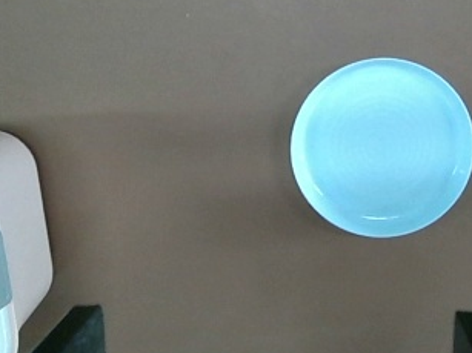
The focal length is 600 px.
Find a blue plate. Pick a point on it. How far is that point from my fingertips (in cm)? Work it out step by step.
Where the fingertips would meet: at (284, 324), depth ≈ 16.4 cm
Blue plate: at (383, 145), depth ≈ 61.1 cm
Ahead = object depth - fingertip depth = 61.1 - 16.4 = 44.7 cm
Right of the fingertips ≈ 7.2 cm
Down from the fingertips ≈ -2.2 cm
Total distance = √(ahead² + right² + down²) = √(44.7² + 7.2² + (-2.2)²) = 45.3 cm
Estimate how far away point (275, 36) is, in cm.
59.7
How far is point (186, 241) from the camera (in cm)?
63.1
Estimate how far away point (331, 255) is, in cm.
63.3
